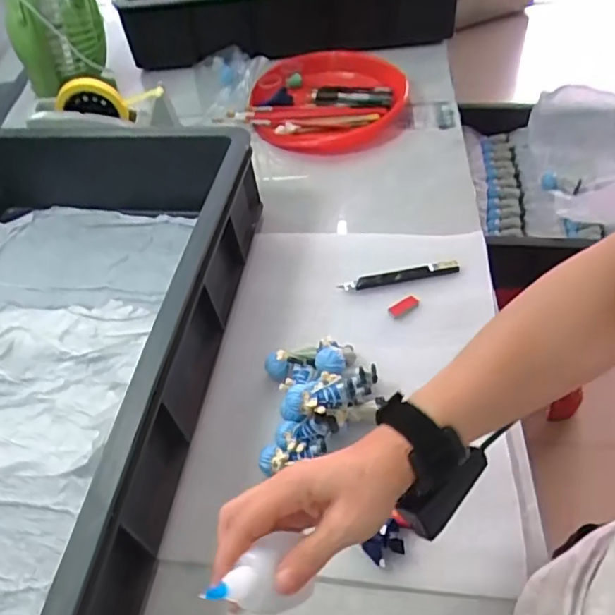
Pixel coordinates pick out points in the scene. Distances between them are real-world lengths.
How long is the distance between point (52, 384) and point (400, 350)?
14.58 inches

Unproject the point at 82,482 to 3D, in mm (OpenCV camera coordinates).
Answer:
(-209, 162, 524)

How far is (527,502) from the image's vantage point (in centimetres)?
47.7

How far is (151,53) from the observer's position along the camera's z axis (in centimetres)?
109.5

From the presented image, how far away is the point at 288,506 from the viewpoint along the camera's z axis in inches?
13.03

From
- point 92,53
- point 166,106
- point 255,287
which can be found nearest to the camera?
point 255,287

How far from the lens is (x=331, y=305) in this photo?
0.647 metres

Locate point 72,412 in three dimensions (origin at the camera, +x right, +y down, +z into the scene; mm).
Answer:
(-238, 107, 572)

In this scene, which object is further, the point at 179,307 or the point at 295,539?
the point at 179,307

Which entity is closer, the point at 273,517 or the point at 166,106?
the point at 273,517

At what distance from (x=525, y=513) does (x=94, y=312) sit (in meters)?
0.502

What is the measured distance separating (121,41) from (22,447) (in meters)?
0.786

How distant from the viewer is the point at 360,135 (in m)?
0.831

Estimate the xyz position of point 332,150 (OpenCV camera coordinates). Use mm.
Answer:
(37, -229, 824)

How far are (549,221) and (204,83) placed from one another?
0.650 metres

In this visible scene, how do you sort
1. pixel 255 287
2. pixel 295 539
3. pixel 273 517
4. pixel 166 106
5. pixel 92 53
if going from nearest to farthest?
pixel 273 517 < pixel 295 539 < pixel 255 287 < pixel 166 106 < pixel 92 53

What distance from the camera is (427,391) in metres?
0.363

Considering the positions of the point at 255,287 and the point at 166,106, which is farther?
the point at 166,106

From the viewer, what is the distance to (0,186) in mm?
774

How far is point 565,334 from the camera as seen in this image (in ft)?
1.141

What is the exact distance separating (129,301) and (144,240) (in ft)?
0.358

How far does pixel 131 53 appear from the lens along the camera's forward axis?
1042mm

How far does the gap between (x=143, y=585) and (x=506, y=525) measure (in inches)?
11.91
